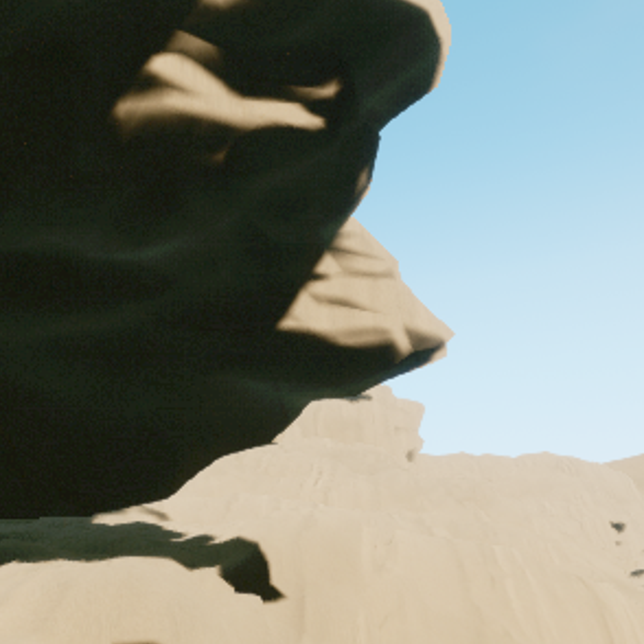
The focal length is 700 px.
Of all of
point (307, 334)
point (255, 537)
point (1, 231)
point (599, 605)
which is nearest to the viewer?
point (1, 231)

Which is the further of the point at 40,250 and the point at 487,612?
the point at 487,612

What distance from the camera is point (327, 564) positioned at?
1290 cm

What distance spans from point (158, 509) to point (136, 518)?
914mm

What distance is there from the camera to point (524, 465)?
83215 millimetres

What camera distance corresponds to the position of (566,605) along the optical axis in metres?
16.0

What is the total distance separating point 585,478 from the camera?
81.8 meters

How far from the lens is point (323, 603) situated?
38.9ft

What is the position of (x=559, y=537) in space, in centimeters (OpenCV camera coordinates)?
(898, 813, 2946)

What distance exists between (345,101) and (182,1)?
2.49 m

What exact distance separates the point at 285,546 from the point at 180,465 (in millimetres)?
2263

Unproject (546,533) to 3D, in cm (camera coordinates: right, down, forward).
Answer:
(858, 806, 2974)

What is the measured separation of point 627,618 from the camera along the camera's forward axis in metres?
16.8

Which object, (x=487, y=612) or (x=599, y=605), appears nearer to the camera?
(x=487, y=612)

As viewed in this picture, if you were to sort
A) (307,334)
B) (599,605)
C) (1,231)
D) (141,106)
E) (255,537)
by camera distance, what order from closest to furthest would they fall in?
(141,106) < (1,231) < (307,334) < (255,537) < (599,605)

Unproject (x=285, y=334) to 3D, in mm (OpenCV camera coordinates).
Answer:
(-583, 130, 10491)

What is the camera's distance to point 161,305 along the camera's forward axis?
32.9 feet

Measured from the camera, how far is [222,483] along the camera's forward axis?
3009 cm

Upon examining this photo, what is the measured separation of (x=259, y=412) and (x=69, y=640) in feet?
19.8

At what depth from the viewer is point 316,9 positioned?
28.7ft

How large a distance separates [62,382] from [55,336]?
1.00 meters

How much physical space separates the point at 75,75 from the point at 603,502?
71294 mm

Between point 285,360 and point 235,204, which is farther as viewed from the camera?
point 285,360
